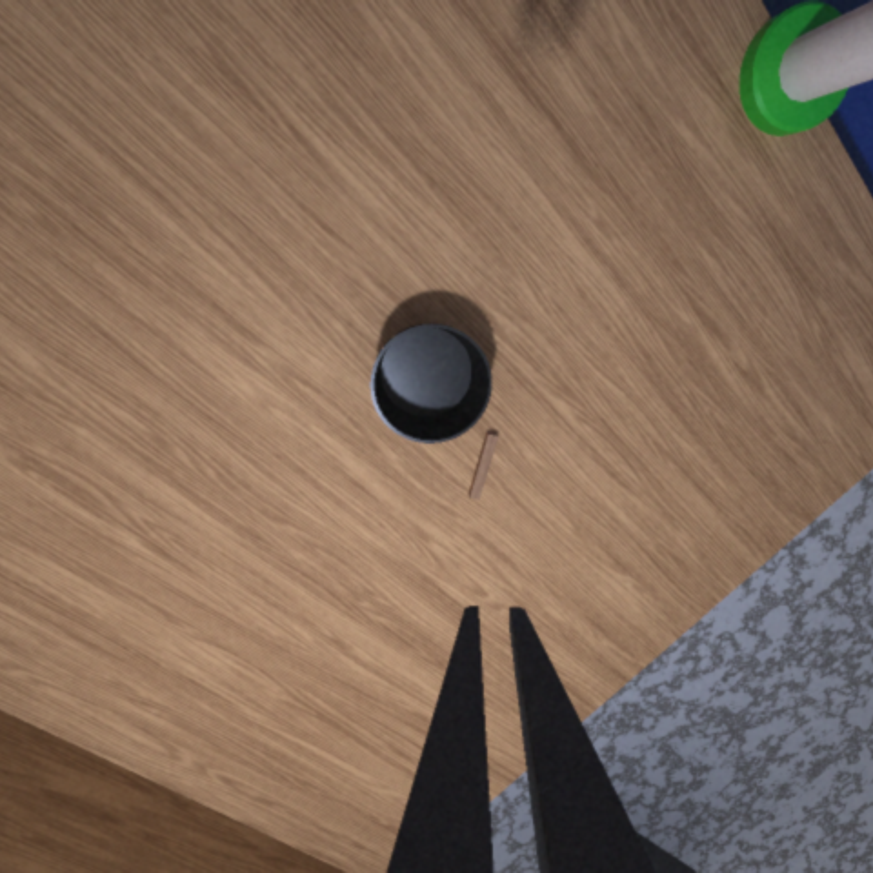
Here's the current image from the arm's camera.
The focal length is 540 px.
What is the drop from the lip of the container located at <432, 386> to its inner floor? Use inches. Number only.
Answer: 1.9
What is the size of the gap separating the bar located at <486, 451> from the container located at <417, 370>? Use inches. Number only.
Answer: 1.4
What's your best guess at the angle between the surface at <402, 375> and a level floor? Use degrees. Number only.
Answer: 0
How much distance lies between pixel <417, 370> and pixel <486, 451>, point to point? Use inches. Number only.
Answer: 4.0
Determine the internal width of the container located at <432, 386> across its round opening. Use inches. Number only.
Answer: 3.7
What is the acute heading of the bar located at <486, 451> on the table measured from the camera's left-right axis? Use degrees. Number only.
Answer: 76
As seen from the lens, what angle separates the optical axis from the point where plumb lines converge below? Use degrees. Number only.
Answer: 20
